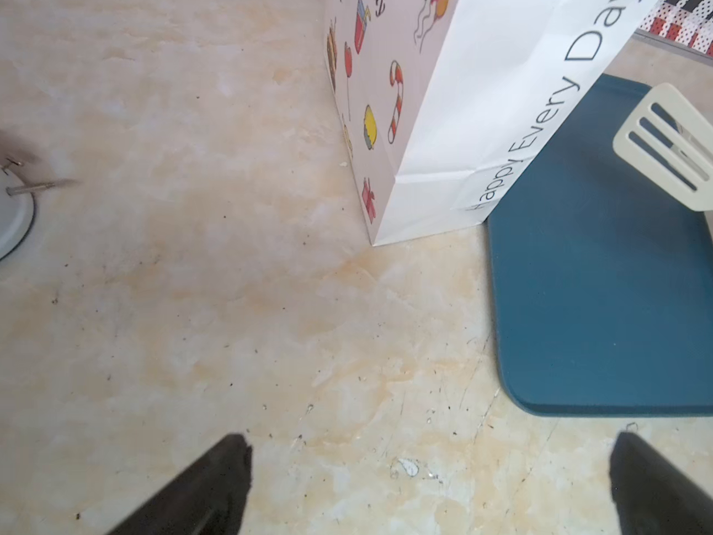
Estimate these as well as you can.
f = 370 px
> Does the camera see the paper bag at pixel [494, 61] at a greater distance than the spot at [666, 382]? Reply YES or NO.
NO
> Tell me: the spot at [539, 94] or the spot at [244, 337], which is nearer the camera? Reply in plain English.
Depth-wise, of the spot at [539, 94] and the spot at [244, 337], the nearer is the spot at [539, 94].
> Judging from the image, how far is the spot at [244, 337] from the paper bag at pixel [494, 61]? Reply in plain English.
The distance of the spot at [244, 337] from the paper bag at pixel [494, 61] is about 24.7 cm.
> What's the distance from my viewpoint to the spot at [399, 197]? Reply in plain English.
The spot at [399, 197] sits 25.4 cm from the camera.
